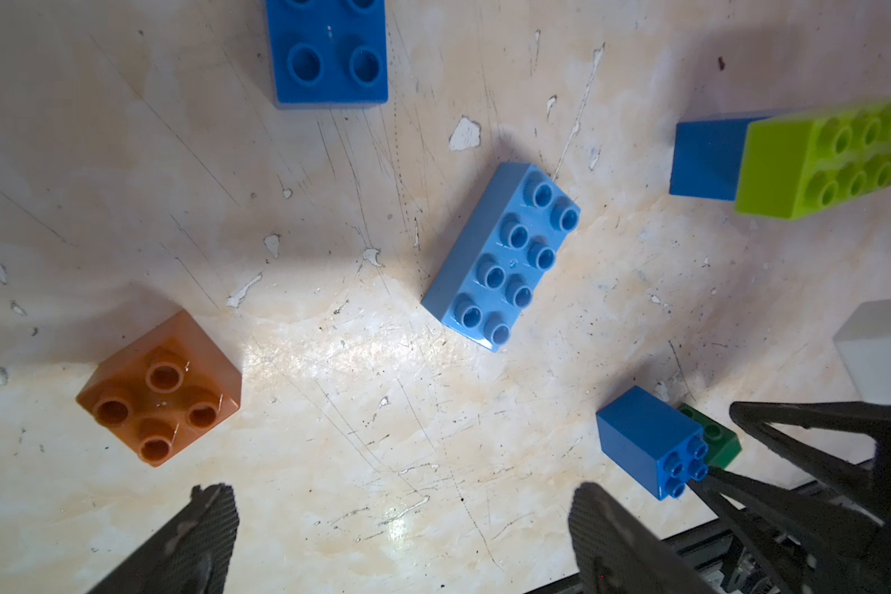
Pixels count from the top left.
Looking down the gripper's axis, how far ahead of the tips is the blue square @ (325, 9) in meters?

0.055 m.

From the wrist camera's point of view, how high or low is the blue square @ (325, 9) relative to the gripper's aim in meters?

Up by 0.106 m.

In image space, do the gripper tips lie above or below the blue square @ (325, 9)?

Below.

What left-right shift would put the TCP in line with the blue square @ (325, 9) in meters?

Left by 0.019 m.

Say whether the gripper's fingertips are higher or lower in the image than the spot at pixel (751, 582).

Higher.

